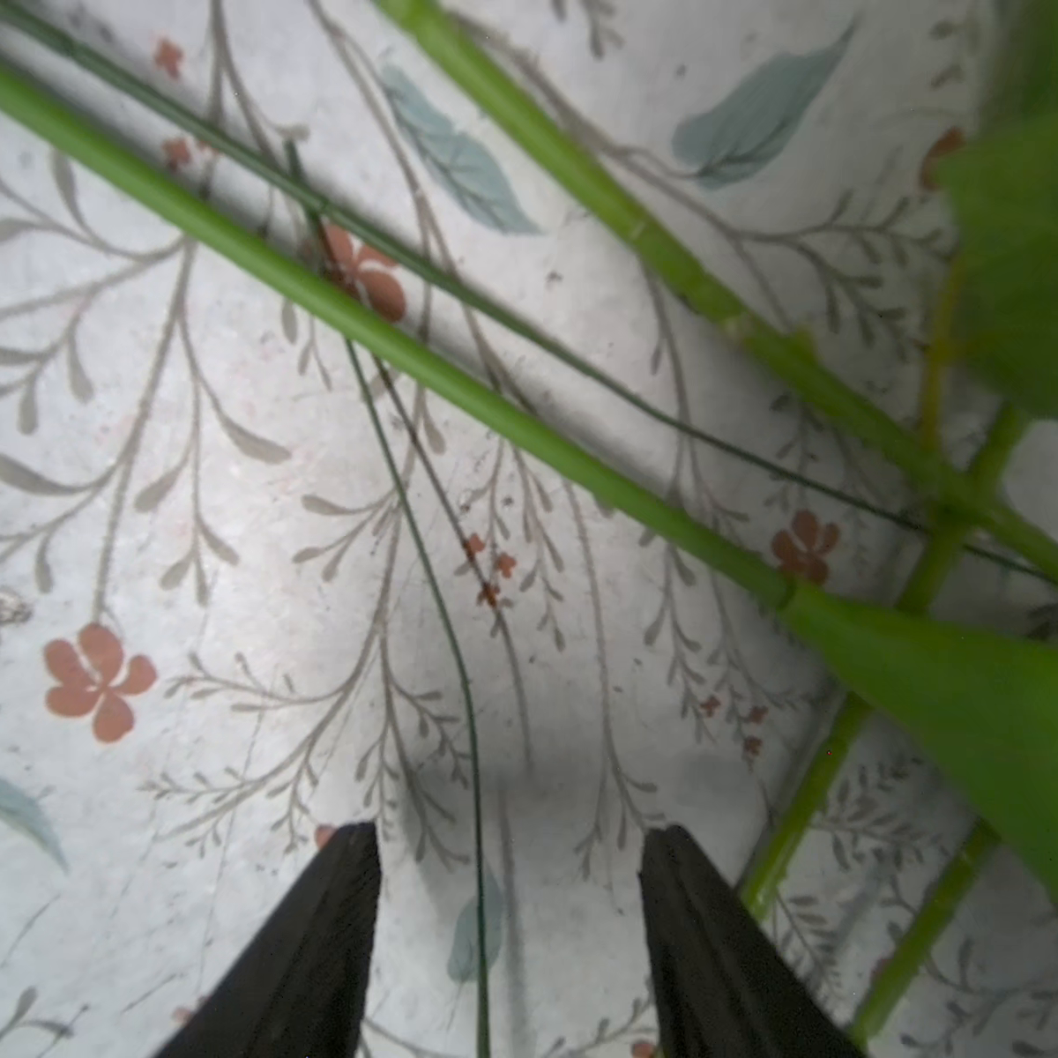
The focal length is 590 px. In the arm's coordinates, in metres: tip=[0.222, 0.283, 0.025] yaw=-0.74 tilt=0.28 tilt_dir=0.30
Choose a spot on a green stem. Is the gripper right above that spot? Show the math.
Green stem: pixel (781, 350)
Spot straight below the gripper: (508, 784)
Offset right in the image: about 0.041 m
Offset up in the image: about 0.074 m
Image right, in the arm's axes = (cos(yaw), sin(yaw)) = (cos(-0.74), sin(-0.74)) = (0.738, -0.674)
Image up, in the arm's axes = (-sin(yaw), cos(yaw)) = (0.674, 0.738)
Move = offset right * image right + offset up * image up = 0.041 * (0.738, -0.674) + 0.074 * (0.674, 0.738) = (0.080, 0.027) m
New position = tip + move = (0.222, 0.283) + (0.080, 0.027) = (0.302, 0.310) m
Length of the move = sqrt(0.080^2 + 0.027^2) = 0.084 m
Lined up (within 0.02 m)? 0.084 >= 0.02, so no
